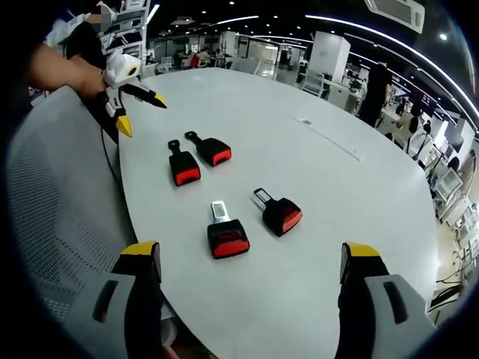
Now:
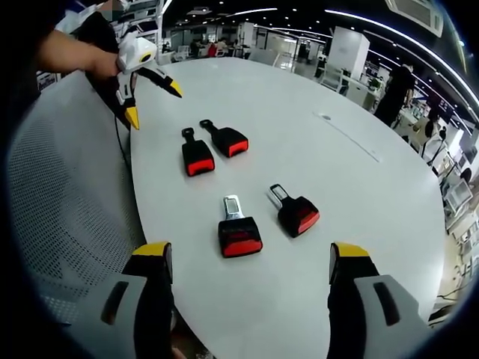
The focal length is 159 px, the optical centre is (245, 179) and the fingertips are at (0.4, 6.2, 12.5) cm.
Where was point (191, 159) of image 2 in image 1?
[178, 170]
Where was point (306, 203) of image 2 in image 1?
[288, 204]
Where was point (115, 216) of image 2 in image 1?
[107, 226]
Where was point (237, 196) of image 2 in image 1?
[223, 201]
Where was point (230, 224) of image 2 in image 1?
[218, 227]
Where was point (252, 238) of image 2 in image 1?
[240, 239]
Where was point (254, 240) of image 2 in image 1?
[241, 240]
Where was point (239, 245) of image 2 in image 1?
[228, 246]
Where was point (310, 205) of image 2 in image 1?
[293, 205]
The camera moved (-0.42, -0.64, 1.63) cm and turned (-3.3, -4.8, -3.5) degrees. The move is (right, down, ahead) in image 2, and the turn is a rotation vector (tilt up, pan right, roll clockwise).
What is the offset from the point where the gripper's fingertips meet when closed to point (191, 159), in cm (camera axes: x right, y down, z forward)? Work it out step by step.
Same point in image 1: (178, 170)
Lens distortion: small
With the camera's turn undone = (178, 170) rotated by (3.3, 4.8, 3.5) degrees = (194, 158)
Shift in x = 194 - 191 = 3 px, too small to triangulate
Estimated depth ≈ 25.3 cm
Right of the camera ≈ -9.1 cm
Down from the camera ≈ -3.2 cm
Offset = (right, down, depth) - fingertips = (-9.1, -3.2, 25.3) - (0.4, 6.2, 12.5) = (-9.5, -9.4, 12.8) cm
Between the fingers? no
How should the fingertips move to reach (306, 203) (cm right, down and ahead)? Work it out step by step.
Same point in image 1: (288, 204)
Lens distortion: small
With the camera's turn undone = (288, 204) rotated by (3.3, 4.8, 3.5) degrees = (301, 198)
Shift in x = 301 - 306 = -5 px, too small to triangulate
Estimated depth ≈ 22.5 cm
Right of the camera ≈ 9.2 cm
Down from the camera ≈ 3.7 cm
Offset = (right, down, depth) - fingertips = (9.2, 3.7, 22.5) - (0.4, 6.2, 12.5) = (8.8, -2.5, 10.0) cm
Between the fingers? no
